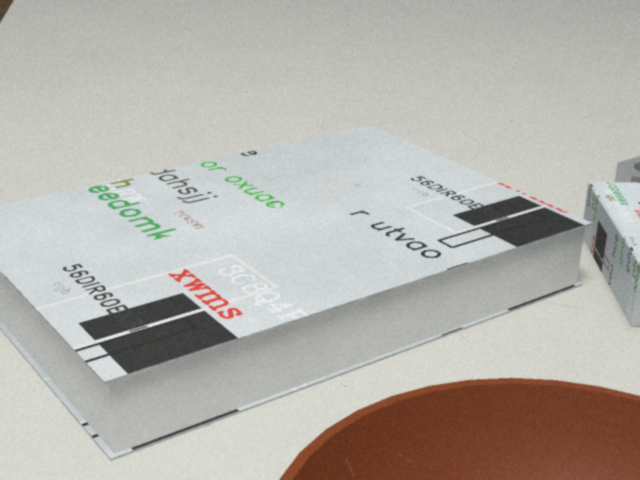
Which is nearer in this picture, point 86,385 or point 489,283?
point 86,385

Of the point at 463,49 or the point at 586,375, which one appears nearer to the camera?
the point at 586,375

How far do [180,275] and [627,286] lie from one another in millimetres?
175

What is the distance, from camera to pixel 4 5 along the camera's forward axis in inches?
92.83

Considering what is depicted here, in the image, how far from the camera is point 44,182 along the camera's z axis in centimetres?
52.3

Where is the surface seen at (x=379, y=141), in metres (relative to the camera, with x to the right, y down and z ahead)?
(0.029, -0.048, 0.504)

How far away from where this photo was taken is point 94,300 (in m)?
0.350

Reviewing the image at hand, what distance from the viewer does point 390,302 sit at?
1.206ft

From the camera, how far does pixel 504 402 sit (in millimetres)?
291

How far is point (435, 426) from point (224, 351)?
0.078 metres

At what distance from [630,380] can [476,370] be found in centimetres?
5.5

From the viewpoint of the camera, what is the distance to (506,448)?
0.290 meters

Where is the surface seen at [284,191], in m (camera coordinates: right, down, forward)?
(-0.015, -0.021, 0.443)

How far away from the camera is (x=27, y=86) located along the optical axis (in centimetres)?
67.5

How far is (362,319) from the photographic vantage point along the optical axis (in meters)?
0.362

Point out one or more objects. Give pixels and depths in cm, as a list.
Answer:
- book [263, 276]: 36.9 cm

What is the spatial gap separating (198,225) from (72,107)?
0.862 ft

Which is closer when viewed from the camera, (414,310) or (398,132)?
(414,310)
